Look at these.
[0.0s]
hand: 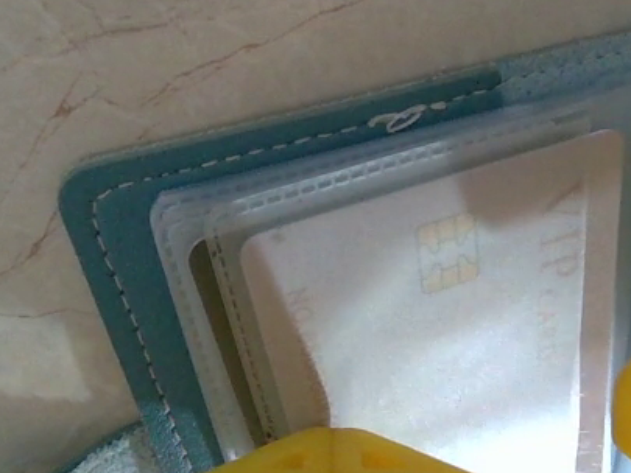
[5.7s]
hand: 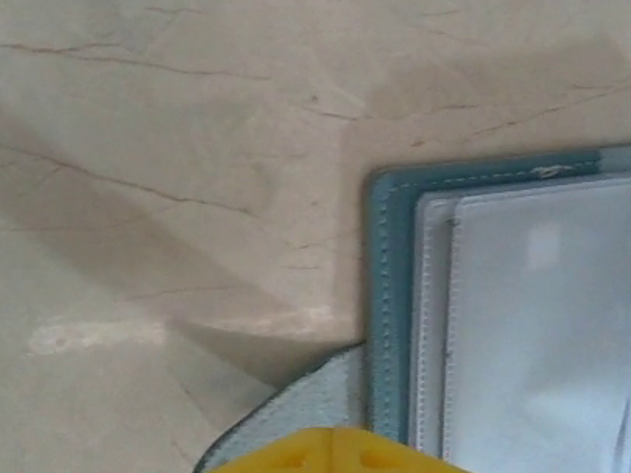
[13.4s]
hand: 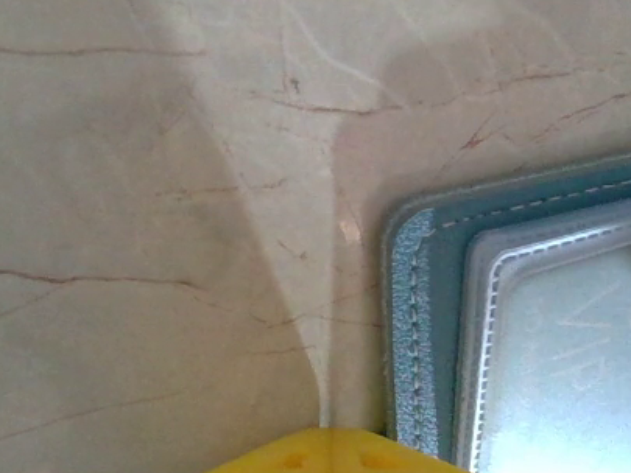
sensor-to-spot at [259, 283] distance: 8 centimetres
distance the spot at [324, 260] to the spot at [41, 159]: 3 centimetres
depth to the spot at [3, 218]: 6 centimetres
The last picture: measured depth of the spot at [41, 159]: 6 centimetres
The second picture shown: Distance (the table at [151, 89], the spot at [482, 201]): 7 centimetres
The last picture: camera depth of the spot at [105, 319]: 7 centimetres
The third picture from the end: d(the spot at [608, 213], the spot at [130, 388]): 7 centimetres
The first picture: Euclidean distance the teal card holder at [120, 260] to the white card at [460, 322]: 5 centimetres
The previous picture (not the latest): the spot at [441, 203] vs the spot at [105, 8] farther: The spot at [441, 203]
